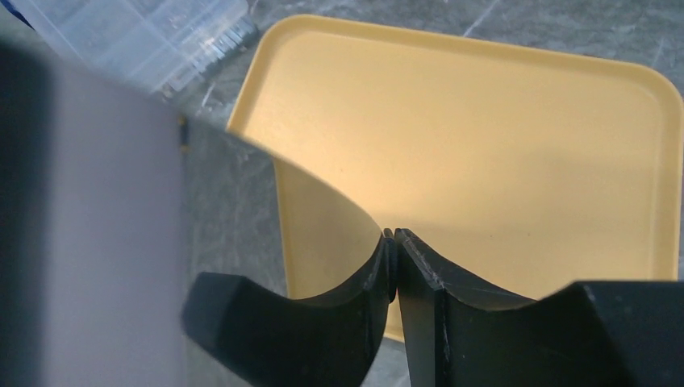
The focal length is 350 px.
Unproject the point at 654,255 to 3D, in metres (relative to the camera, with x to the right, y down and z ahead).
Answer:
(0.192, 0.040, 0.217)

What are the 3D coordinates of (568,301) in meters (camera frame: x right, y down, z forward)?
(0.023, 0.012, 0.037)

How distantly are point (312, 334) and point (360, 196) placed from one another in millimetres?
194

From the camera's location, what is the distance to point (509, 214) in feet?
0.773

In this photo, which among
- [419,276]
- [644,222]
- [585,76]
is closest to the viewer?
[419,276]

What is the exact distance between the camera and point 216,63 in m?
0.287

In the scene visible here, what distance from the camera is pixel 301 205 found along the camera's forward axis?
257mm

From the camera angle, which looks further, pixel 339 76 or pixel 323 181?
pixel 339 76

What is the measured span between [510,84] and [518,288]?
0.485 feet

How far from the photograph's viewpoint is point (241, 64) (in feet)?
0.976

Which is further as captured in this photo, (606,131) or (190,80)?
(190,80)

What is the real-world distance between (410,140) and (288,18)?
0.150 meters

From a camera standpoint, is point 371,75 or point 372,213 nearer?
point 372,213

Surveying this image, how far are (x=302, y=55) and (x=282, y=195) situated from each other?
0.121 meters

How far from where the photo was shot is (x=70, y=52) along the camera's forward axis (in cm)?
26.8

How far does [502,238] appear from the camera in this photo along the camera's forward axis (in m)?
0.232

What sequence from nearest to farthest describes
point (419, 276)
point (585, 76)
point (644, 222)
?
point (419, 276) → point (644, 222) → point (585, 76)

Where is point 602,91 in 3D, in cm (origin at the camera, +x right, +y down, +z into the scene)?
(18.3, -7.3, 25.0)

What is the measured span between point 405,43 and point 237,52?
0.142 metres

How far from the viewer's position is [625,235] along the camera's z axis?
0.223m

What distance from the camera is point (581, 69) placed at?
256mm

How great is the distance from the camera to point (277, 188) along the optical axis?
0.261 metres

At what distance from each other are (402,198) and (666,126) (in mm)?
186
